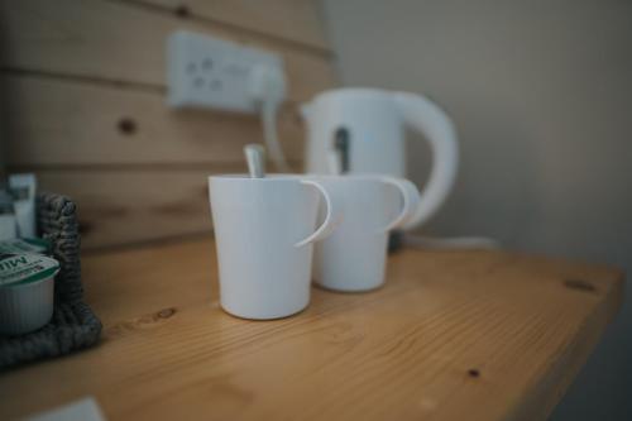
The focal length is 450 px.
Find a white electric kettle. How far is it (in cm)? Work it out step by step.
Position in the image: (381, 138)
Opposite edges: (301, 109), (456, 164)
Apparent size = √((456 - 301)² + (164 - 109)²) = 164 px
Physical size ≈ 18.5 cm
Depth = focal length · physical size / apparent size = 450 · 18.5 / 164 = 50.8 cm
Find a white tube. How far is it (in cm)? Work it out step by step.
Position in the image: (24, 202)
Opposite edges: (22, 175), (28, 237)
Apparent size = √((28 - 22)² + (237 - 175)²) = 62 px
Physical size ≈ 5.0 cm
Depth = focal length · physical size / apparent size = 450 · 5.0 / 62 = 36.3 cm
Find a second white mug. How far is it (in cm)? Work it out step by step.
Position in the image: (362, 229)
Opposite edges: (335, 288), (387, 176)
Apparent size = √((387 - 335)² + (288 - 176)²) = 123 px
Physical size ≈ 10.4 cm
Depth = focal length · physical size / apparent size = 450 · 10.4 / 123 = 38.0 cm
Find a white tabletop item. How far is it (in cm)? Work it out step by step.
Position in the image: (268, 240)
Opposite edges: (257, 317), (277, 177)
Apparent size = √((277 - 257)² + (317 - 177)²) = 141 px
Physical size ≈ 9.9 cm
Depth = focal length · physical size / apparent size = 450 · 9.9 / 141 = 31.6 cm
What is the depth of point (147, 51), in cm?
52.3
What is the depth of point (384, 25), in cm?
68.3
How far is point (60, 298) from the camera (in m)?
0.33
